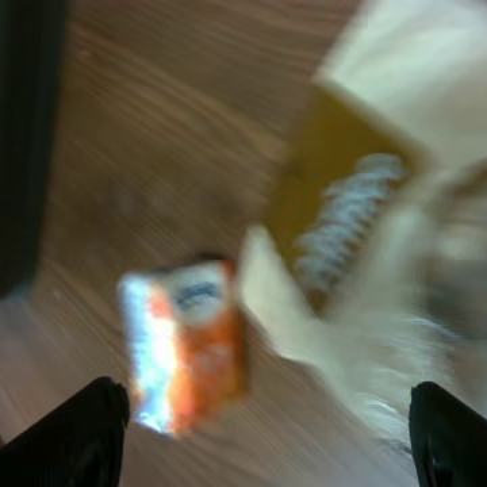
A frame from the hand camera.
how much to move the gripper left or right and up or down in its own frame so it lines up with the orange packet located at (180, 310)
Left 43 mm / down 35 mm

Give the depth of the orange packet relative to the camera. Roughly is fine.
191 mm

